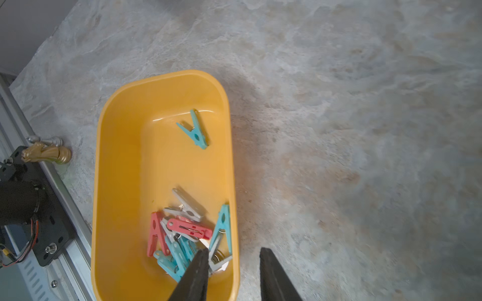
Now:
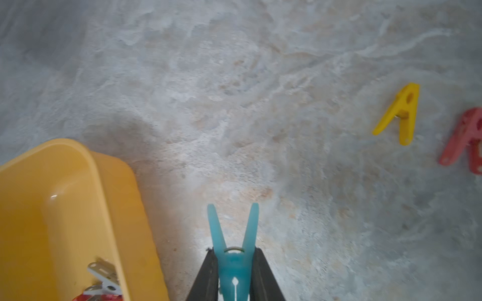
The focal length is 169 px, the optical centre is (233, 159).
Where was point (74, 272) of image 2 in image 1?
[156, 190]
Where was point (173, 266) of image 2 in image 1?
[246, 213]
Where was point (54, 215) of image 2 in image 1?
[150, 137]
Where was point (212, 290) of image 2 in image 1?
on the gripper
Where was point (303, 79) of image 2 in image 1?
[421, 84]
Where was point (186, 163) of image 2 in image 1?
[279, 129]
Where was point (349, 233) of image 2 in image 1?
[429, 237]
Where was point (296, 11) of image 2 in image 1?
[432, 16]
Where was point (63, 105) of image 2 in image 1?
[175, 47]
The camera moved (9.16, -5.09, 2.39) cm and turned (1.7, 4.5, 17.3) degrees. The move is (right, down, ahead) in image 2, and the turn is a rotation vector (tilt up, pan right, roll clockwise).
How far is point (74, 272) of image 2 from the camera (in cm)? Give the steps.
Same point in image 1: (156, 190)
Lens distortion: small, but non-square pixels can throw off triangulation
Depth ~ 21.9 cm
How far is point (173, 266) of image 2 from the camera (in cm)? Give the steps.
Same point in image 1: (246, 213)
Lens distortion: small, but non-square pixels can throw off triangulation
Depth ~ 20.1 cm
